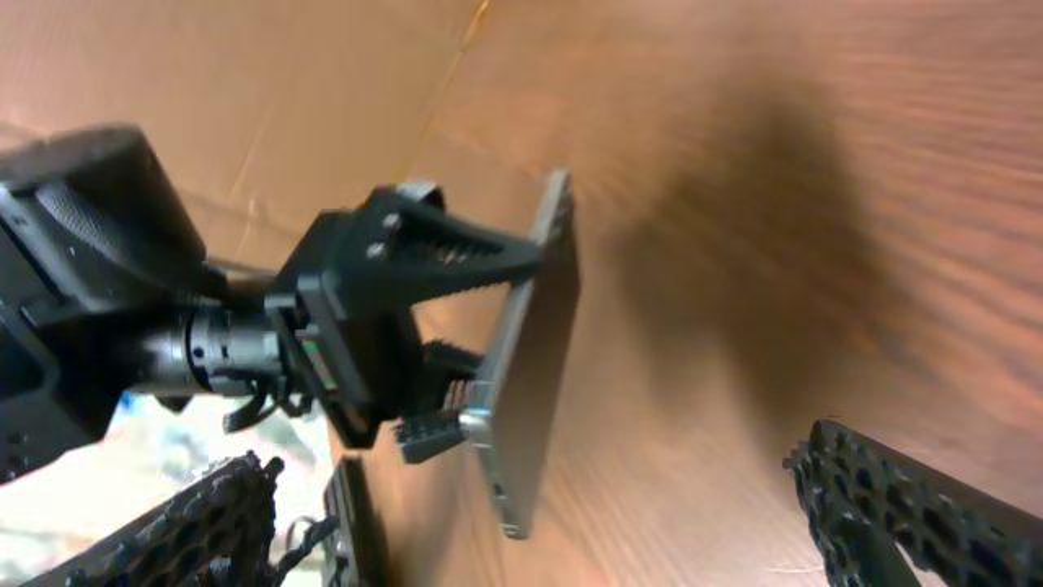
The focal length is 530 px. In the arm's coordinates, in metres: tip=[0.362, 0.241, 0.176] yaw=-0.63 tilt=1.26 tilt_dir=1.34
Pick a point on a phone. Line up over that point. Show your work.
Phone: pixel (530, 375)
Spot straight below the gripper: (907, 586)
Gap right in the picture ≈ -0.059 m
Gap up in the picture ≈ 0.064 m
Picture right, in the arm's axes = (cos(yaw), sin(yaw)) = (cos(-0.63), sin(-0.63)) = (0.808, -0.589)
Picture up, in the arm's axes = (-sin(yaw), cos(yaw)) = (0.589, 0.808)
Move = gap right * picture right + gap up * picture up = -0.059 * (0.808, -0.589) + 0.064 * (0.589, 0.808) = (-0.010, 0.086) m
New position = tip + move = (0.362, 0.241) + (-0.010, 0.086) = (0.352, 0.327) m
Length of the move = sqrt((-0.010)^2 + 0.086^2) = 0.087 m
Lined up before moving (within 0.02 m)? 0.087 >= 0.02, so no
